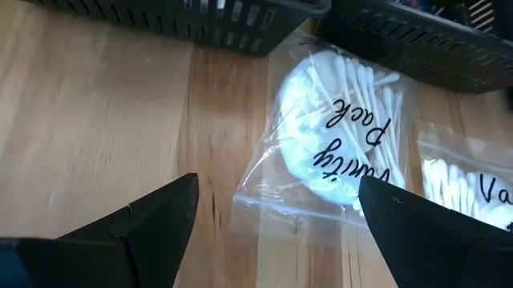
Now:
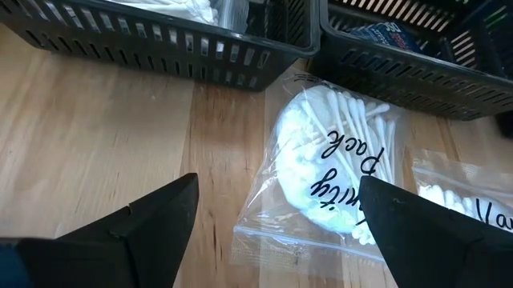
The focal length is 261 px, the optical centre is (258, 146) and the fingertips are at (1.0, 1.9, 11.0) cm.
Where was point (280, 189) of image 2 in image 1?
[282, 158]
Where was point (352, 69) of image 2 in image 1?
[363, 33]
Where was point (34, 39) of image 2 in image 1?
out of view
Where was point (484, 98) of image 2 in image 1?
[500, 69]
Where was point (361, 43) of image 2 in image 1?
[375, 3]
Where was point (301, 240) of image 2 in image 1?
[301, 211]
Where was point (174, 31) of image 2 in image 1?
out of view
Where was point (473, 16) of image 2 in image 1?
out of view
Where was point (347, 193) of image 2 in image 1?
[351, 164]
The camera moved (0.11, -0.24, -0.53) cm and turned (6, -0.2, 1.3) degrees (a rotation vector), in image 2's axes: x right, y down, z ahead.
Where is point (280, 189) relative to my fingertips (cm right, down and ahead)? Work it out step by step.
In image 1: (282, 158)
Lens distortion: small
Corrected for the turn = (282, 158) rotated by (-6, 0.2, -1.3) degrees = (284, 185)
Disparity in x = 284 - 280 = 4 px, too small to triangulate
Depth by eye ≈ 12.5 cm
Right of the camera = (x - centre x) · depth / focal length = (280 - 258) · 12.5 / 261 = 1.1 cm
Down from the camera = (y - centre y) · depth / focal length = (189 - 146) · 12.5 / 261 = 2.1 cm
Offset = (right, down, depth) - fingertips = (1.1, 2.1, 12.5) - (1.0, 1.9, 11.0) = (0.1, 0.2, 1.5) cm
Between the fingers? maybe
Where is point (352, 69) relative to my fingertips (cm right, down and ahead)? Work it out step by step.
In image 1: (363, 33)
Lens distortion: small
Corrected for the turn = (363, 33) rotated by (-6, 0.2, -1.3) degrees = (358, 62)
Disparity in y = 62 - 69 = -7 px, too small to triangulate
Depth by eye ≈ 14.4 cm
Right of the camera = (x - centre x) · depth / focal length = (352 - 258) · 14.4 / 261 = 5.2 cm
Down from the camera = (y - centre y) · depth / focal length = (69 - 146) · 14.4 / 261 = -4.2 cm
Offset = (right, down, depth) - fingertips = (5.2, -4.2, 14.4) - (1.0, 1.9, 11.0) = (4.2, -6.1, 3.4) cm
Between the fingers? no
